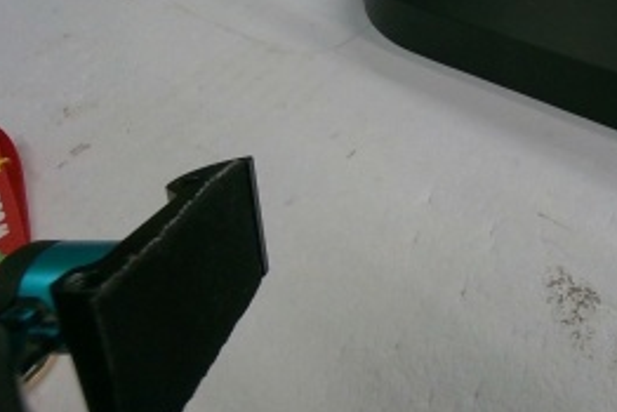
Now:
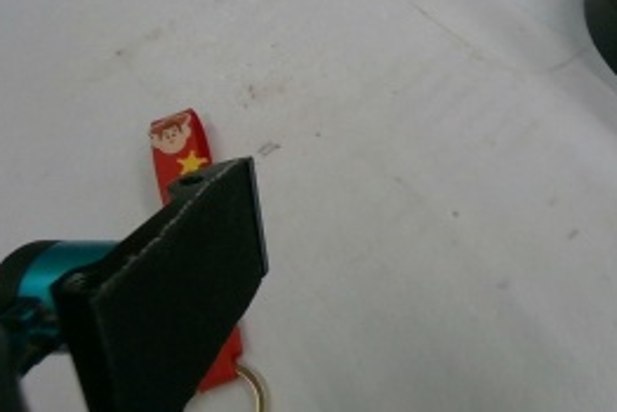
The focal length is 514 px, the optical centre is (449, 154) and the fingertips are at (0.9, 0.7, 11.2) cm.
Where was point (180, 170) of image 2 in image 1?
out of view
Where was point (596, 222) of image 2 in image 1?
[371, 141]
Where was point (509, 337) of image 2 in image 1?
[294, 238]
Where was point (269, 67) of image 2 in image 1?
[84, 91]
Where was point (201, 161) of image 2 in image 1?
[2, 161]
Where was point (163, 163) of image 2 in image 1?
out of view
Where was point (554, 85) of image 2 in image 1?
[338, 57]
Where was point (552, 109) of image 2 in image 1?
[336, 73]
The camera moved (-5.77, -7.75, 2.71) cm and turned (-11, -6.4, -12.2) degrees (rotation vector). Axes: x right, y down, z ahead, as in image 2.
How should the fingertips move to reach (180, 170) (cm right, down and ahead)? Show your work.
In image 1: out of view, so can't triangulate
Estimated depth: about 19.2 cm
Right of the camera = (x - centre x) * depth / focal length = (180 - 449) * 19.2 / 514 = -10.0 cm
Down from the camera = (y - centre y) * depth / focal length = (170 - 154) * 19.2 / 514 = 0.6 cm
From the fingertips = (right, down, depth) - fingertips = (-10.0, 0.6, 19.2) - (0.9, 0.7, 11.2) = (-10.9, -0.1, 8.0) cm
Is that point where the fingertips would close? no
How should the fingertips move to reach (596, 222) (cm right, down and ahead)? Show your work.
In image 1: (371, 141)
Lens distortion: small
With the camera's turn undone = (371, 141) rotated by (11, 6.4, 12.2) degrees = (443, 31)
Parallax in y = 31 - 222 = -191 px
Pixels from centre = 31 - 154 = -123 px
Depth = (focal length * move down - pixels from centre * move ahead) / parallax = (514 * (-7.75) - (-123) * 2.71) / (-191) = (-3983.5 - (-333.33)) / (-191) = -3650.17 / (-191) = 19.1 cm
Right of the camera = (x - centre x) * depth / focal length = (596 - 449) * 19.1 / 514 = 5.5 cm
Down from the camera = (y - centre y) * depth / focal length = (222 - 154) * 19.1 / 514 = 2.5 cm
From the fingertips = (right, down, depth) - fingertips = (5.5, 2.5, 19.1) - (0.9, 0.7, 11.2) = (4.6, 1.8, 7.9) cm
Is that point where the fingertips would close? no
